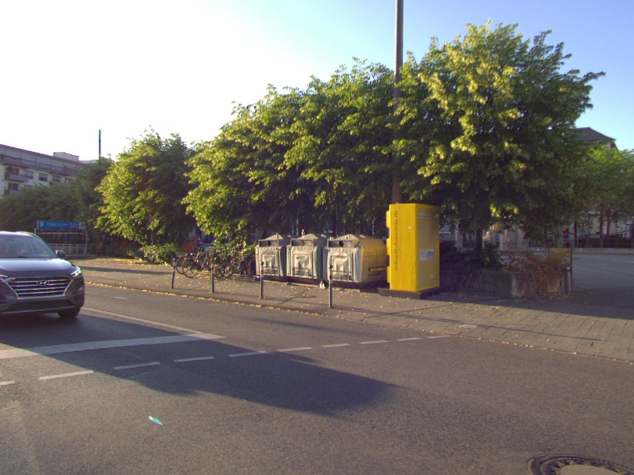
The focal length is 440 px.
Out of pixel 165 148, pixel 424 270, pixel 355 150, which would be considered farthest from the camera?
pixel 165 148

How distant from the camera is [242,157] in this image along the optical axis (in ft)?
57.9

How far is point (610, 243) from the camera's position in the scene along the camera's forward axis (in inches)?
2830

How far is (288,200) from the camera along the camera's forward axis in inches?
624

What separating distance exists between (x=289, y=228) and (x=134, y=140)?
16.5 metres

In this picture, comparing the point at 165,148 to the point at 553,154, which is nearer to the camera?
the point at 553,154

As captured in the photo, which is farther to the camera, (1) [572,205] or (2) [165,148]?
(2) [165,148]

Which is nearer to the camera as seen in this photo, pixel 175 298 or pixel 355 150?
pixel 175 298

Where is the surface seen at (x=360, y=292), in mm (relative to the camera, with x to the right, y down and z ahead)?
(1242, 1545, 12772)

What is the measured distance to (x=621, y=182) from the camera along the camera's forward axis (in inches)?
440

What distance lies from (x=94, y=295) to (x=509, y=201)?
11.6 meters

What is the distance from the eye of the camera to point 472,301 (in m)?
11.5

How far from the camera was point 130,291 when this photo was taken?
46.6ft

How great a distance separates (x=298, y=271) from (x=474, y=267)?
5250 millimetres

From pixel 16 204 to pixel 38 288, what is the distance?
50.6 meters

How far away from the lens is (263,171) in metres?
16.4

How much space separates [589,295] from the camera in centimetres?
1343

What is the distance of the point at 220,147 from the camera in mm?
18201

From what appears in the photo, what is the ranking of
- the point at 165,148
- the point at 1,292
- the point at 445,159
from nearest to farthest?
the point at 1,292 → the point at 445,159 → the point at 165,148

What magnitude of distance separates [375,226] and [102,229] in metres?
26.5

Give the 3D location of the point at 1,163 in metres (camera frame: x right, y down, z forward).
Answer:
(-57.00, -12.98, 76.41)

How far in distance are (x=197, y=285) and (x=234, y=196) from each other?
4.07m

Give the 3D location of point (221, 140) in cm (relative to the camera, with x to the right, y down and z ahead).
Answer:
(-428, -422, 1926)
